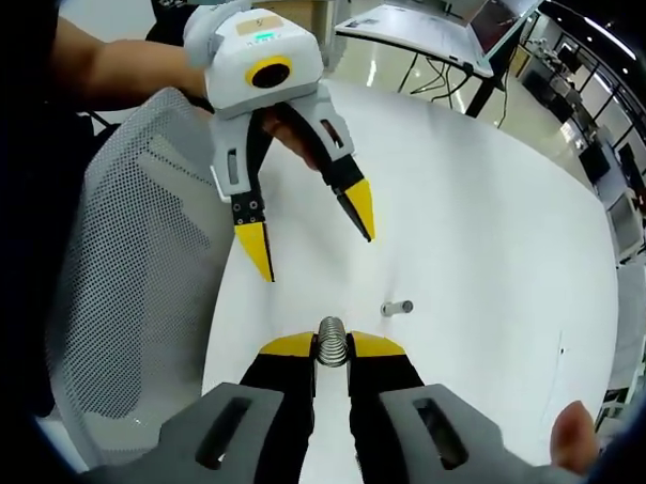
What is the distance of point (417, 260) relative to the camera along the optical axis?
25.5 cm

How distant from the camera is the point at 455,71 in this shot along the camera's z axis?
5.420 ft

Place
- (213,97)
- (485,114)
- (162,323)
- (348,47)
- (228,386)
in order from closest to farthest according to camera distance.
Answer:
(228,386) < (213,97) < (162,323) < (485,114) < (348,47)

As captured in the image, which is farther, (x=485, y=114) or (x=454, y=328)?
(x=485, y=114)

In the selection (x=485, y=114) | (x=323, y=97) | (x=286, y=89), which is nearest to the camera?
(x=286, y=89)

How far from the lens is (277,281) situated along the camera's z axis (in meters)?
0.243

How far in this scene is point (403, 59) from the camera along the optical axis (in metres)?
1.685

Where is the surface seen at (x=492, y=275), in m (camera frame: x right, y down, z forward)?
(0.236, 0.048, 0.250)

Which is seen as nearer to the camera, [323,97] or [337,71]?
[323,97]

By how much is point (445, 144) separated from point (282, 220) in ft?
0.998

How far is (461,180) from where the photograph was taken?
303 mm

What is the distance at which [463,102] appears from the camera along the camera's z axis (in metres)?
1.402

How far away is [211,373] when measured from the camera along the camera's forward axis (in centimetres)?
20.2

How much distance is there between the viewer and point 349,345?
0.104 metres

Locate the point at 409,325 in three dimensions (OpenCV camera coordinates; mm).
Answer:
(96, 93, 228)

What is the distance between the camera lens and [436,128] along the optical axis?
0.342 meters

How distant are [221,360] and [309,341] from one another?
0.171 m

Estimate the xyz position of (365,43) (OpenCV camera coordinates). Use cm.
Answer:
(48.6, -229.5, 183.7)

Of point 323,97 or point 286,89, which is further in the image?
point 323,97

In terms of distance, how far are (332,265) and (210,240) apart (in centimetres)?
15.4

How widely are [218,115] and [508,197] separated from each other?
43.8cm

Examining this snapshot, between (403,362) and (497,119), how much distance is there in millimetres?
2568

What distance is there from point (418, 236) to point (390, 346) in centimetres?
20.6
